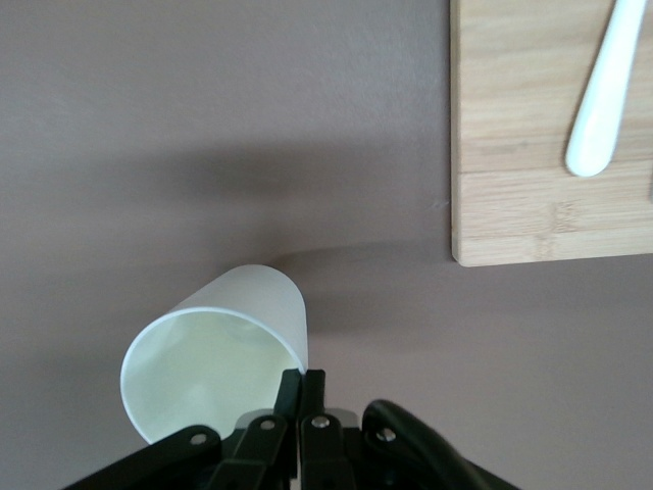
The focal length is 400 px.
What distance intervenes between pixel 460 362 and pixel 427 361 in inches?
0.89

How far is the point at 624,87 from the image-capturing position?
0.637 ft

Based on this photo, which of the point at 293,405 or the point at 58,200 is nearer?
the point at 293,405

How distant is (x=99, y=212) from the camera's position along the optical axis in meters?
0.237

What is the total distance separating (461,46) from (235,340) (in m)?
0.201

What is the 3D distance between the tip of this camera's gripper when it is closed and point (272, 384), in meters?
0.056

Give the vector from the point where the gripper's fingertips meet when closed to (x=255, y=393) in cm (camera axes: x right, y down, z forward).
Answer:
(-2.8, 1.8, 4.4)

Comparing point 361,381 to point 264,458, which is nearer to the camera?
point 264,458

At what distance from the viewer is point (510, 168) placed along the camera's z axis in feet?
0.690

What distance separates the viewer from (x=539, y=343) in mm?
259

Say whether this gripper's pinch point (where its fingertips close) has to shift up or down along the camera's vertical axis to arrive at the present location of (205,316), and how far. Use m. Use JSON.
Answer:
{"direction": "up", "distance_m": 0.020}

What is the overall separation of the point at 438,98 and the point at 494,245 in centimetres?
8.8

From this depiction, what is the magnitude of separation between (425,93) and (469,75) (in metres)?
0.025

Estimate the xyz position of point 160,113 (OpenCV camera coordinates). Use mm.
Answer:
(-94, -74, 220)

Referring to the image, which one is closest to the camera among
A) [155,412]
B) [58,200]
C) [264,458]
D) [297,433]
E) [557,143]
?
[264,458]

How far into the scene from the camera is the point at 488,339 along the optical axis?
0.258 meters

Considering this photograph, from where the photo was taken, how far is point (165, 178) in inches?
9.06

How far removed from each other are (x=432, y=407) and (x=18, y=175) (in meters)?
0.302

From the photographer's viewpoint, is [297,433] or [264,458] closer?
[264,458]

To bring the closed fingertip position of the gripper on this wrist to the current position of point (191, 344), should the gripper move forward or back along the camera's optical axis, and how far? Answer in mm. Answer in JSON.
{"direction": "forward", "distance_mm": 42}

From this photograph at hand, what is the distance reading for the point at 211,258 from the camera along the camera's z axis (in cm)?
24.5

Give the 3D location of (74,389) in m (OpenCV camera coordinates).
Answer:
(-0.178, 0.100, 0.274)

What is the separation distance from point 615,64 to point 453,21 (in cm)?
8.2

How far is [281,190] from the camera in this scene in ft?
0.760

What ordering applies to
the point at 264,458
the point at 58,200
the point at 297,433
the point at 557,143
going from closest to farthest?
the point at 264,458 → the point at 297,433 → the point at 557,143 → the point at 58,200

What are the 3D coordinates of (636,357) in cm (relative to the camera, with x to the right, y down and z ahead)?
(20.5, 7.4, 26.0)

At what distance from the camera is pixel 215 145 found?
22.4cm
